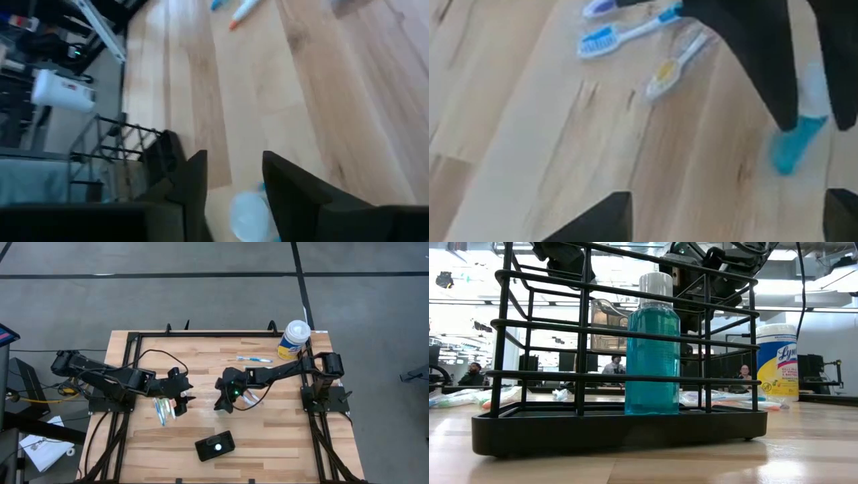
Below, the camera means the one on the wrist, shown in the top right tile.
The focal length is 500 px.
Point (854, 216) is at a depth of 87 mm.
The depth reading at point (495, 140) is 338 mm.
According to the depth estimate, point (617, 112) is 340 mm from the camera.
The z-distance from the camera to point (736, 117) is 332 mm.
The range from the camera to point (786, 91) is 237 mm.
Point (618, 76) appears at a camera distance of 353 mm.
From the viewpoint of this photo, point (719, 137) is 326 mm away.
